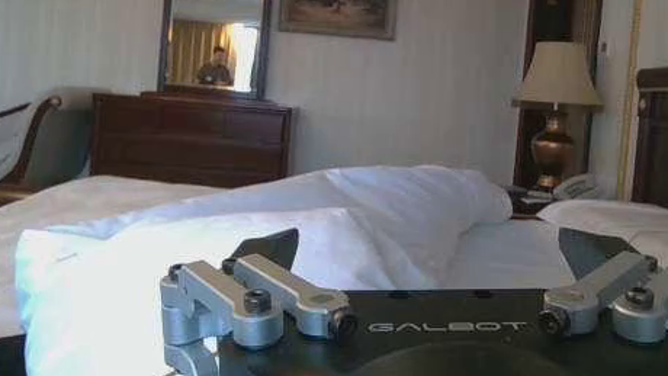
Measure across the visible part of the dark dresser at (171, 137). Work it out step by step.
Physical size ≈ 108.4 cm
Opposite edges: (93, 132), (287, 146)
Size in the image = √((287 − 93)² + (146 − 132)²) = 195 px
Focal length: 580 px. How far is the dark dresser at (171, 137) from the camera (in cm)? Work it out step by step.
Distance from the camera = focal length × physical size / size in the image = 580 × 108.4 / 195 = 322.4 cm
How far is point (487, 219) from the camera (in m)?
1.797
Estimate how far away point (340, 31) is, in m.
3.787
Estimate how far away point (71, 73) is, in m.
3.618
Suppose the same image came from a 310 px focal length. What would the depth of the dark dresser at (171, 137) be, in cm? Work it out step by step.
Distance from the camera = focal length × physical size / size in the image = 310 × 108.4 / 195 = 172.3 cm
